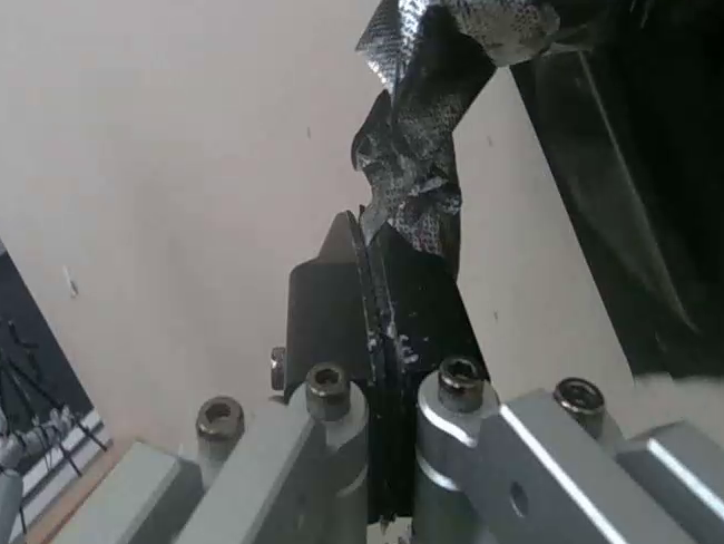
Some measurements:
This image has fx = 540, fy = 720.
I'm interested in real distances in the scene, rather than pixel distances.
Measured point to point, the spot at 605,254 and the spot at 526,127 are 0.08 meters apart.
The spot at 518,367 is at a depth of 0.47 meters.
The segment joining the spot at 518,367 and the spot at 686,306 has a length of 0.14 meters.
The distance of the spot at 626,183 from the spot at 593,130 is about 0.03 meters.
The spot at 526,127 has a depth from the camera of 0.38 meters.
